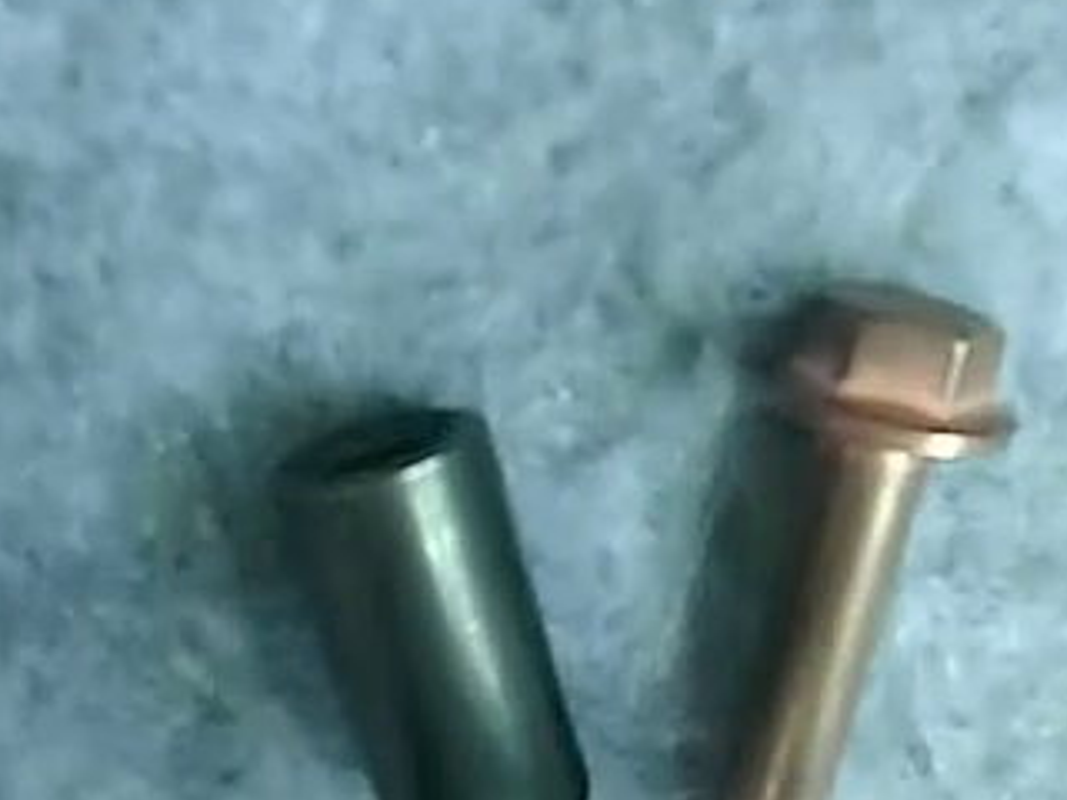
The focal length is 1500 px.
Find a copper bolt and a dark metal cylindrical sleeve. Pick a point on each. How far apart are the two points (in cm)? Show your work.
Copper bolt: at (895, 375), depth: about 11.3 cm
Dark metal cylindrical sleeve: at (401, 518), depth: about 11.2 cm
Gap across the image: about 3.9 cm
Depth gap = 11.3 - 11.2 = 0.1 cm
Distance = sqrt(gap across the image^2 + depth gap^2) = sqrt(3.9^2 + 0.1^2) = 3.9 cm
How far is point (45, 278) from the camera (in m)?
0.117
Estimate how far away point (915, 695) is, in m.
0.139
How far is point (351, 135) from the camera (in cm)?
11.6
